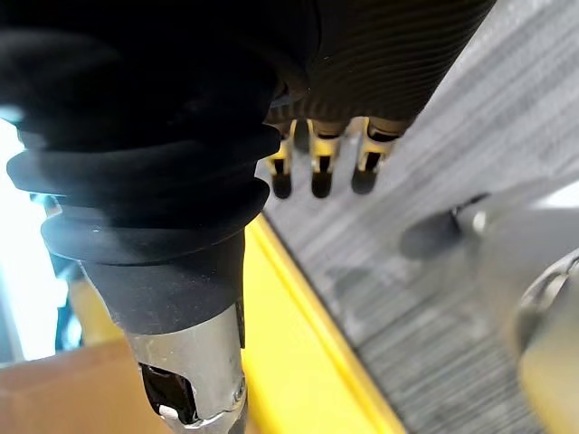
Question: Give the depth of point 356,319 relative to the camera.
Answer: Approximately 58.5 cm.

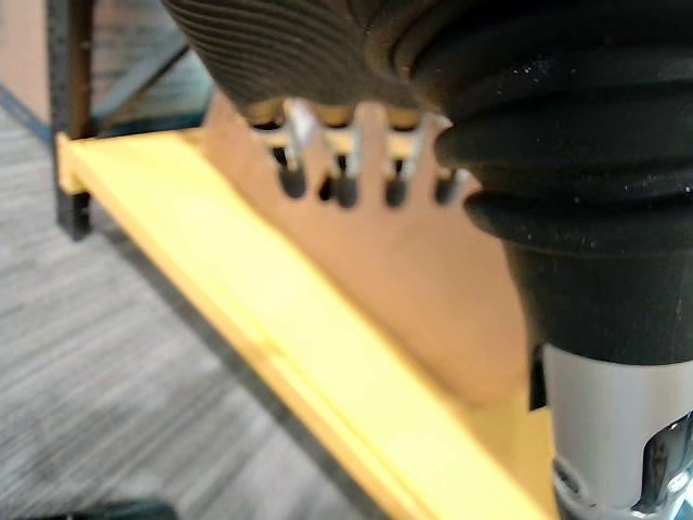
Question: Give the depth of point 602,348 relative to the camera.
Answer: Approximately 7.7 cm.

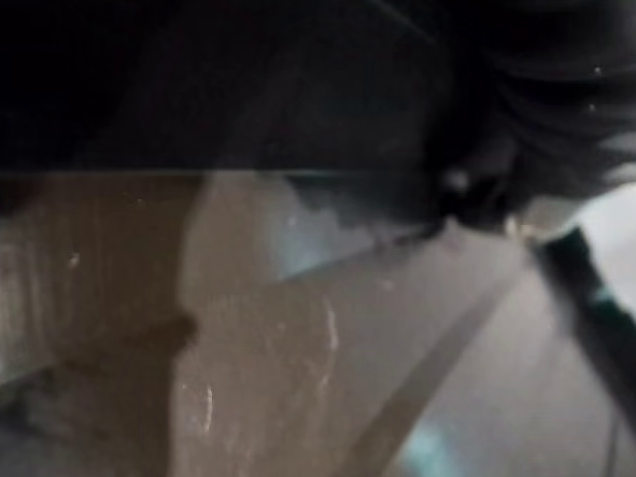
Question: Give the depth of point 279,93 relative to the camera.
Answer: Approximately 6.2 cm.

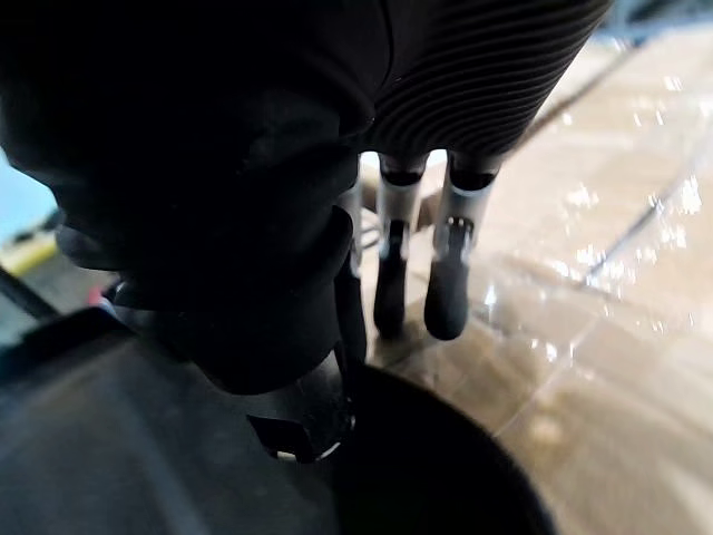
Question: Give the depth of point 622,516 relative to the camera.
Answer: Approximately 9.8 cm.

